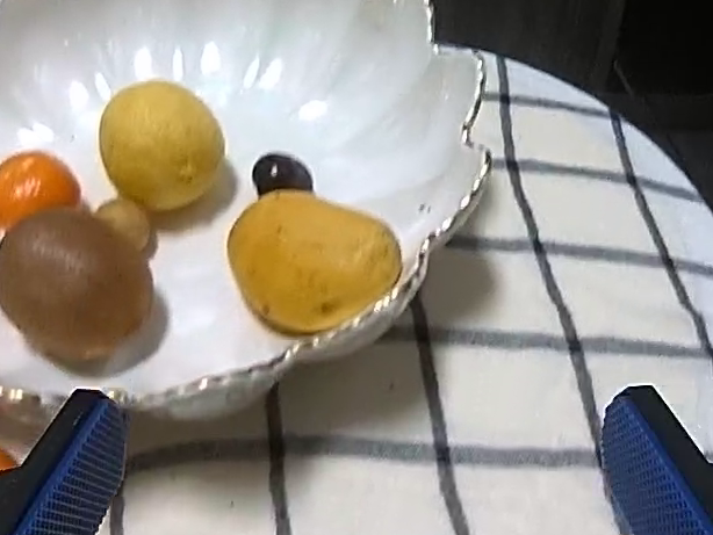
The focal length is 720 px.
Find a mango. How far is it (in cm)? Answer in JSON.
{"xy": [311, 265], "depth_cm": 25.0}
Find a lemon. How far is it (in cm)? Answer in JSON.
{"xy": [160, 143], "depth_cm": 29.0}
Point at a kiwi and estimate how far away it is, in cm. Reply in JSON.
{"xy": [67, 283], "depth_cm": 24.3}
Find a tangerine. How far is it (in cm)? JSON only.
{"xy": [28, 192], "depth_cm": 28.6}
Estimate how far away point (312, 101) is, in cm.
36.9
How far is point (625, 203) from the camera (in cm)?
33.9
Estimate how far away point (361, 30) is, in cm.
35.7
